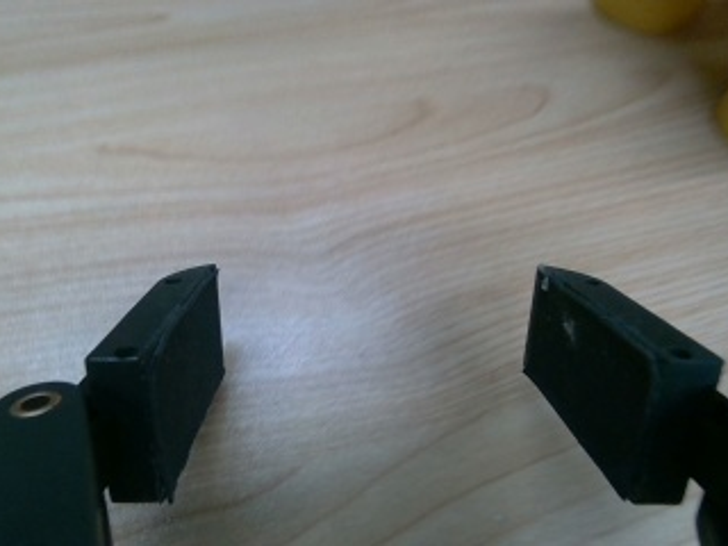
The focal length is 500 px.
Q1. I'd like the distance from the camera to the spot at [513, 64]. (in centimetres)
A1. 17.4 cm

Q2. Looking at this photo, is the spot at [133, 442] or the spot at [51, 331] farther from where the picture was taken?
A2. The spot at [51, 331]

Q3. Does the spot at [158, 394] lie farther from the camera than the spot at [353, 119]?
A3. No

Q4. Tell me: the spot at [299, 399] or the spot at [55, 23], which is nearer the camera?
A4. The spot at [299, 399]

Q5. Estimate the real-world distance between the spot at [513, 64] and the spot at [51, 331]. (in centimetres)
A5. 16.3 cm

